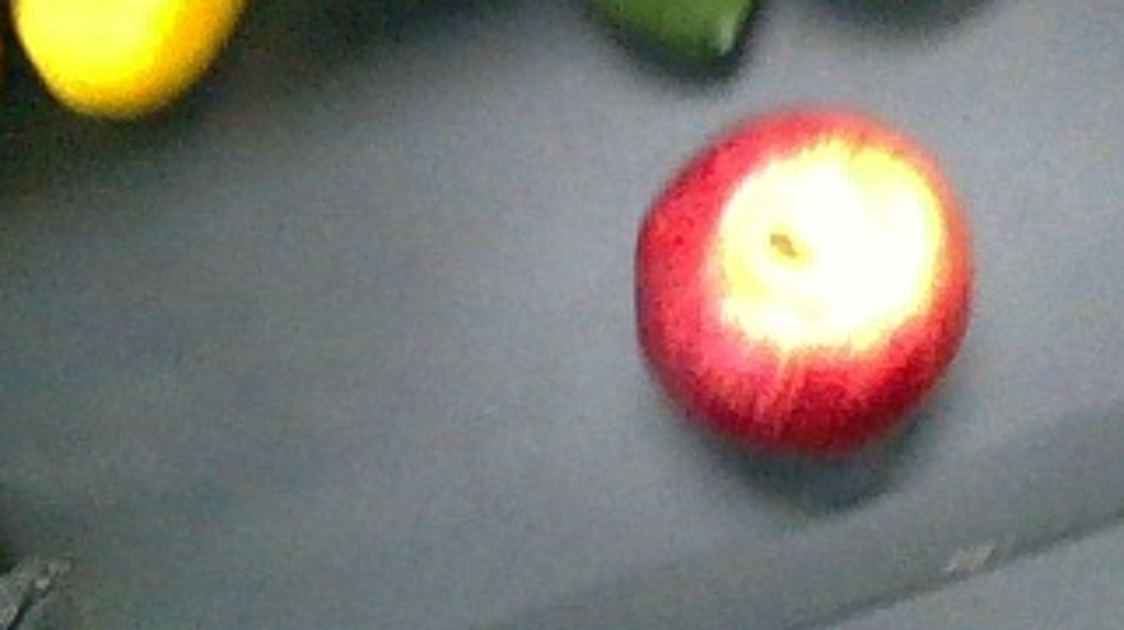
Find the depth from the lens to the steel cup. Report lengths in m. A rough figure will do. Steel cup not found.
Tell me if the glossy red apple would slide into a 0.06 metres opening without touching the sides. No.
